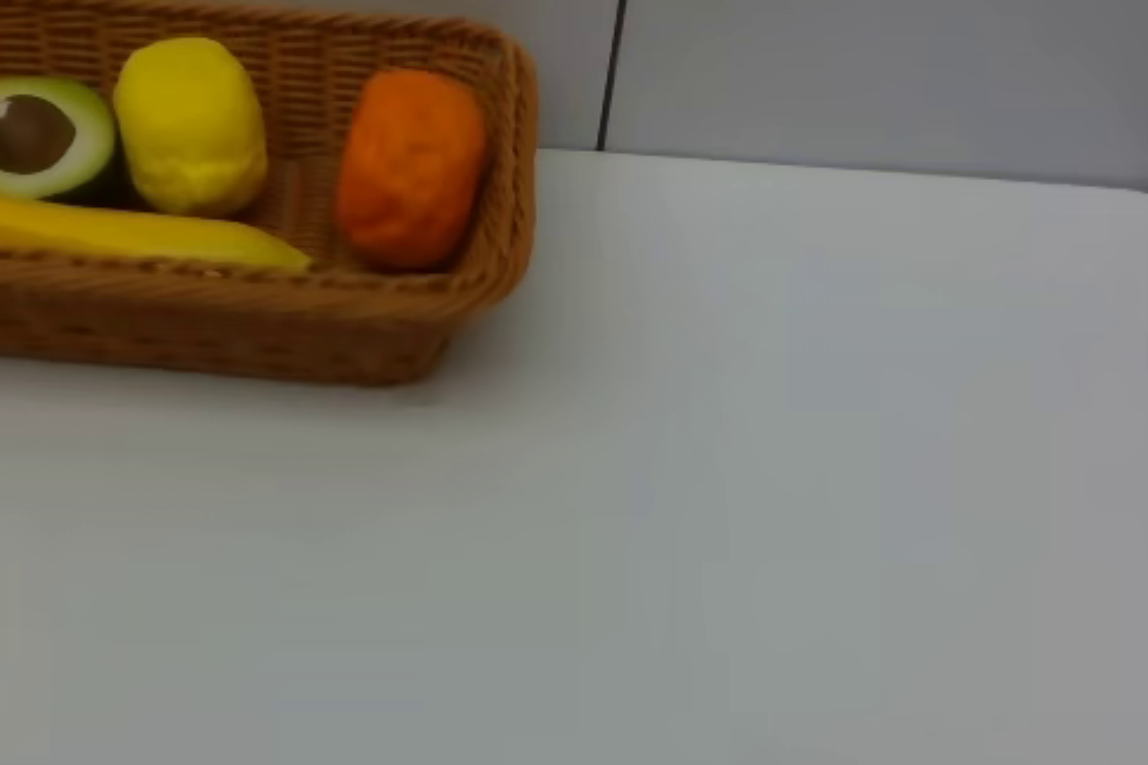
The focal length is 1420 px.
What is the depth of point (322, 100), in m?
0.625
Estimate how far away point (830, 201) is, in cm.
66.3
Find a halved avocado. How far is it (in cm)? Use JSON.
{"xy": [31, 135], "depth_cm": 55.8}
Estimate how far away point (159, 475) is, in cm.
52.2
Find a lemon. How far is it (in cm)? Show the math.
Pixel: (183, 100)
Opposite edges: (172, 41), (213, 216)
Size in the image = √((213 - 172)² + (216 - 41)²) = 180 px
Real size ≈ 7.2 cm
Depth = focal length · real size / size in the image = 1420 · 7.2 / 180 = 56.8 cm
